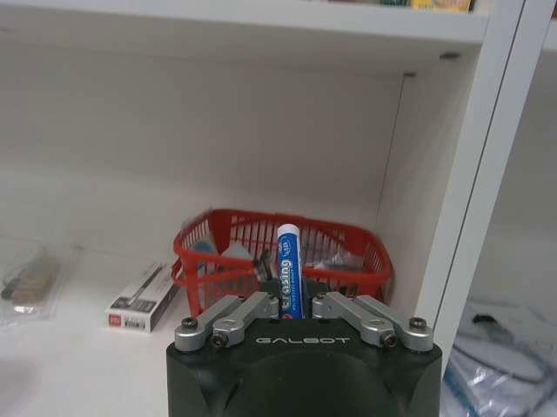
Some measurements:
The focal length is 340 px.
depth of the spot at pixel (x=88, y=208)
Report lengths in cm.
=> 56.9 cm
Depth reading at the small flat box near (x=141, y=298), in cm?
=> 43.3 cm
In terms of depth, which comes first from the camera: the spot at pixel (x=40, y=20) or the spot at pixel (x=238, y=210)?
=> The spot at pixel (x=40, y=20)
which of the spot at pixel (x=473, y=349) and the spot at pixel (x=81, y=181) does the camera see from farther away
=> The spot at pixel (x=81, y=181)
